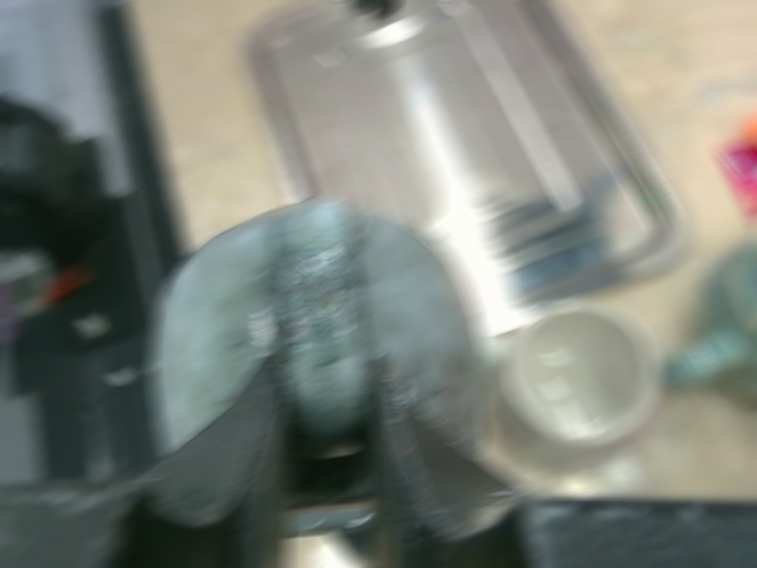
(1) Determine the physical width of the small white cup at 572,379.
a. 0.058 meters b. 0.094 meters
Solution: b
